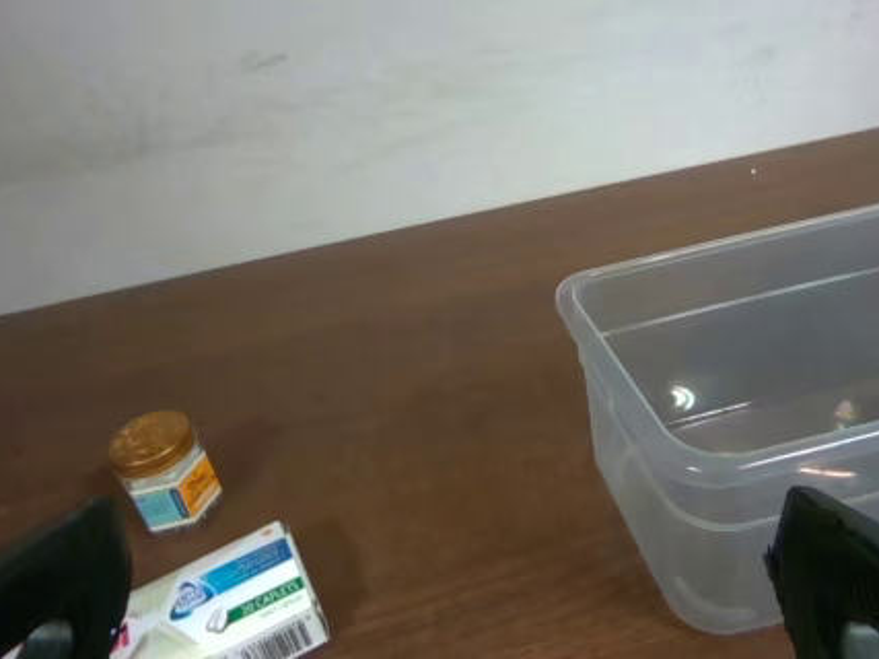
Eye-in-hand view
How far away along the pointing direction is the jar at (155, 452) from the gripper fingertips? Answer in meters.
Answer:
0.178
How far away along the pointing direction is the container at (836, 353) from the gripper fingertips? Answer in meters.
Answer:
0.225
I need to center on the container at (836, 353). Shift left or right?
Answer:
right
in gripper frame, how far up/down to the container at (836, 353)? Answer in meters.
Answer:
down 0.109
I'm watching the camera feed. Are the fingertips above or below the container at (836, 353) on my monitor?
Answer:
below
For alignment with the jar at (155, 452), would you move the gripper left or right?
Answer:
left
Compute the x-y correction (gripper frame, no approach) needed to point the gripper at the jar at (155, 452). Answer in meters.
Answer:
left 0.143, down 0.135
